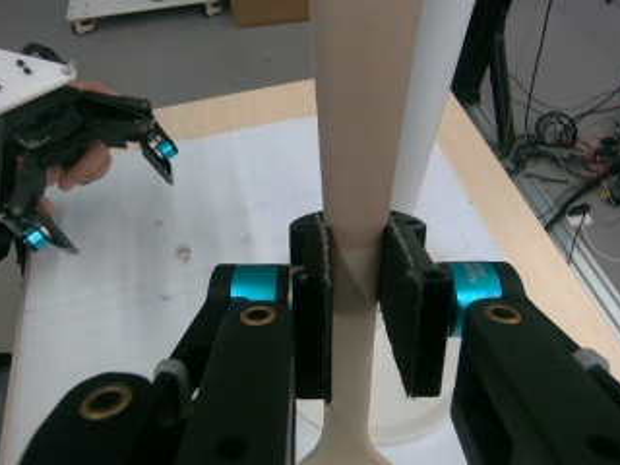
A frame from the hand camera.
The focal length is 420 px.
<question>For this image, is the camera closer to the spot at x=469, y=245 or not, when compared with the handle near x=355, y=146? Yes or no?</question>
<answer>no</answer>
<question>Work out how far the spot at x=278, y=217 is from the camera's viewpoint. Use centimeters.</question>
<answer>49.1</answer>
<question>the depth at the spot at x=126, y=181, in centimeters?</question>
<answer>52.8</answer>
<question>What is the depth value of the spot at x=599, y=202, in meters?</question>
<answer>1.328</answer>
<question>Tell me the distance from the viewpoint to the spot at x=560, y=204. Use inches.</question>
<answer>51.8</answer>
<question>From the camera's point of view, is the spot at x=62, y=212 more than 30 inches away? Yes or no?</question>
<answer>no</answer>
